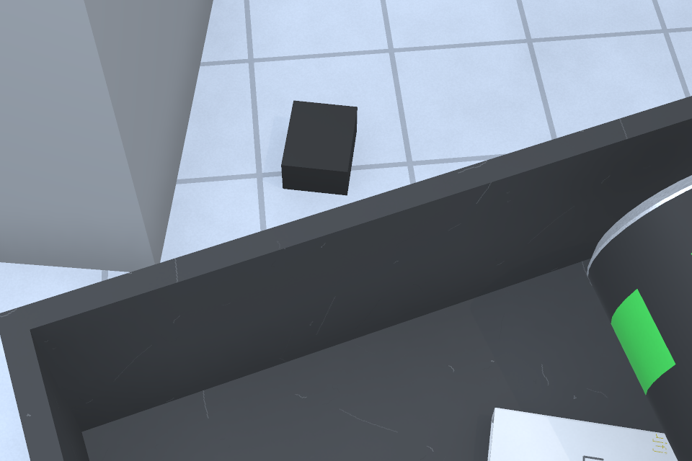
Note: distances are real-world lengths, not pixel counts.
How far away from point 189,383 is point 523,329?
4.53 inches

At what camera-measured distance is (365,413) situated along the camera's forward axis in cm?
36.1

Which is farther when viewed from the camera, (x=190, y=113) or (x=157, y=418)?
(x=190, y=113)

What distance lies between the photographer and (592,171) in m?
0.34

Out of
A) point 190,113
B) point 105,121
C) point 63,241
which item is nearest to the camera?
point 105,121

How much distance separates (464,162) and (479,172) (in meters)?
0.10

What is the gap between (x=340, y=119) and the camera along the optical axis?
0.41 m

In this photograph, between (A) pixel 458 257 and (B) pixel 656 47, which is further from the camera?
(B) pixel 656 47

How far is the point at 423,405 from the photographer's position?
363mm

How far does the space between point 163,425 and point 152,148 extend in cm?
9.2

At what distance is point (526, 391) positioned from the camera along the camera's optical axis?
366mm

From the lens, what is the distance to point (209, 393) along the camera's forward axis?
364mm

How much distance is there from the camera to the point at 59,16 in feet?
0.93

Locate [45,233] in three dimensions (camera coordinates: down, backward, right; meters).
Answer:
(0.001, -0.375, -0.103)

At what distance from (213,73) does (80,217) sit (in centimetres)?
10.4

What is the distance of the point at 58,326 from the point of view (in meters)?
0.30

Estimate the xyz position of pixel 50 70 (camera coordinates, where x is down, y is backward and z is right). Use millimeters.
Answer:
(-44, -302, -81)
